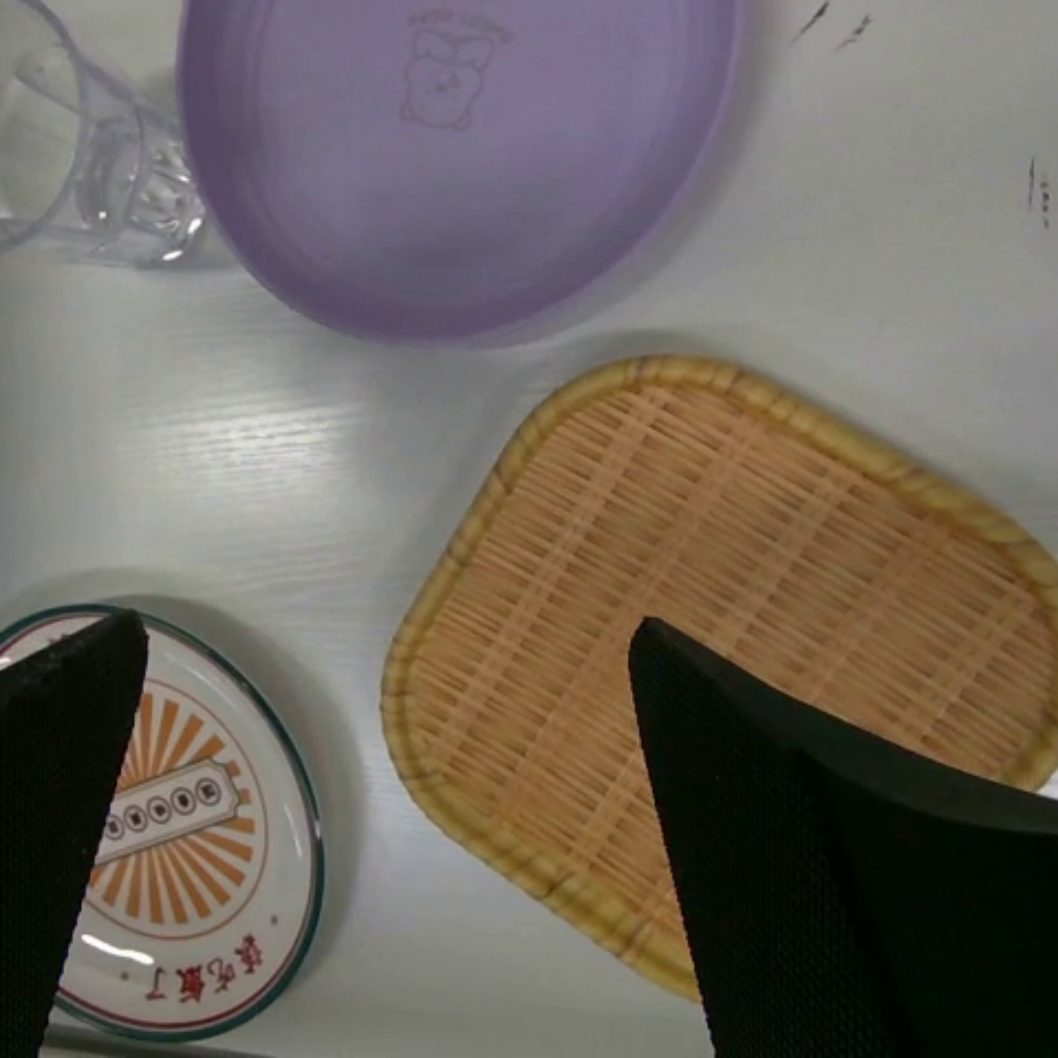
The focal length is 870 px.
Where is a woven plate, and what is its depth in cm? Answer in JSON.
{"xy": [675, 490], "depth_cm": 29.8}
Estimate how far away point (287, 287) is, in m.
0.322
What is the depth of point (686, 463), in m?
0.293
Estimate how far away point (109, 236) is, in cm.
30.9
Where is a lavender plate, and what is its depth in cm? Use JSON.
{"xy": [426, 175], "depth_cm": 31.8}
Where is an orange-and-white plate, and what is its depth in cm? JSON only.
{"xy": [201, 913], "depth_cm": 38.6}
